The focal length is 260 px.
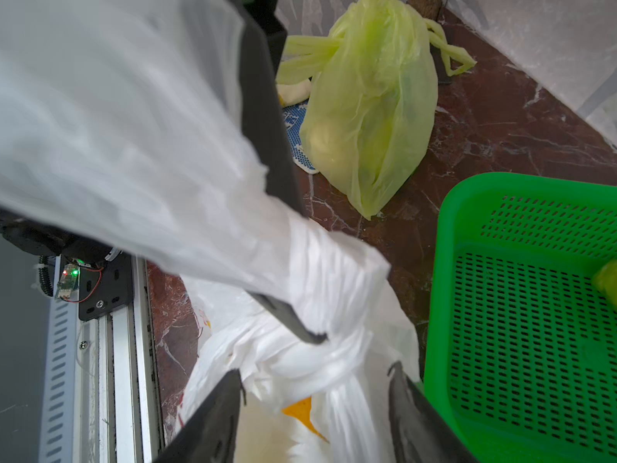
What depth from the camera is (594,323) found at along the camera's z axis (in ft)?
0.93

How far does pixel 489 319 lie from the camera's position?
0.997ft

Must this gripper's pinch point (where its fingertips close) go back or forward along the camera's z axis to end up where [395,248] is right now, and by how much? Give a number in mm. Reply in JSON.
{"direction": "forward", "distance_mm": 260}

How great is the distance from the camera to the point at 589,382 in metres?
0.26

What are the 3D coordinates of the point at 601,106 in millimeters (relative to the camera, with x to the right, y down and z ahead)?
(464, -184, 403)

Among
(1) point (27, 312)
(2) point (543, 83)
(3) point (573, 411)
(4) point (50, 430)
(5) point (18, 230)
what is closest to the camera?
(3) point (573, 411)

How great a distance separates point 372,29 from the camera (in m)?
0.28

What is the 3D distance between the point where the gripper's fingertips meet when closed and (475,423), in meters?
0.27

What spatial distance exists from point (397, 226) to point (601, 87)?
1.265 ft

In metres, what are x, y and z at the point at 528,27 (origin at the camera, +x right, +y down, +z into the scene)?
(0.395, -0.342, 0.461)

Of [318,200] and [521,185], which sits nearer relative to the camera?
[521,185]

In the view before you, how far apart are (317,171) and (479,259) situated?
10.02 inches

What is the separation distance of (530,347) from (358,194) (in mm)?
248

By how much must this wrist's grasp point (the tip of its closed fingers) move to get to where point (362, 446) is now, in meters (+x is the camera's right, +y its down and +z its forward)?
(0.015, 0.013, -0.013)

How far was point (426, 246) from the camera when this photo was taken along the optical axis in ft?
1.15

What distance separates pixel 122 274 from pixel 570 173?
661 mm

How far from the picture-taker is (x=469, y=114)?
436 mm

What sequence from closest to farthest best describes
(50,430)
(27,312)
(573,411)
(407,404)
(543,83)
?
1. (407,404)
2. (573,411)
3. (50,430)
4. (27,312)
5. (543,83)

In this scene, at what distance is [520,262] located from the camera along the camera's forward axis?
323mm

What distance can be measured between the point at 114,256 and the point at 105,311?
7.3 centimetres

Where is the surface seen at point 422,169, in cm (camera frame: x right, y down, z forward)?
(17.8, -9.0, 40.2)

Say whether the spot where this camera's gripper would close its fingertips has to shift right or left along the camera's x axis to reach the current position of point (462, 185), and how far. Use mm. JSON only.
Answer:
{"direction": "right", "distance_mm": 164}

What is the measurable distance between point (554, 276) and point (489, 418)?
17.8 cm

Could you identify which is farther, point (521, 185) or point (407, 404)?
point (521, 185)

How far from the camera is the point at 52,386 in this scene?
0.33 m

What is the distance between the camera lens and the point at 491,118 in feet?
1.40
